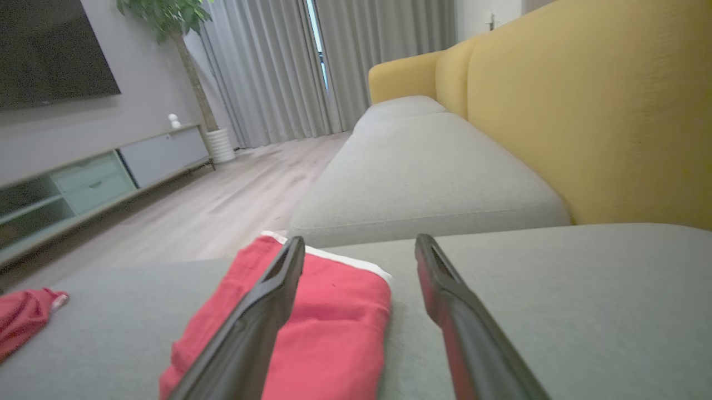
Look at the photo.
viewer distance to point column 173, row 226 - 165 centimetres
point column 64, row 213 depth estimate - 162 centimetres
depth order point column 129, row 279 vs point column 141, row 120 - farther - point column 141, row 120
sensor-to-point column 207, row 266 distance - 41 centimetres
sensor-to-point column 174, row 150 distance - 236 centimetres
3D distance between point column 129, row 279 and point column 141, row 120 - 279 centimetres
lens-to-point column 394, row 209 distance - 53 centimetres
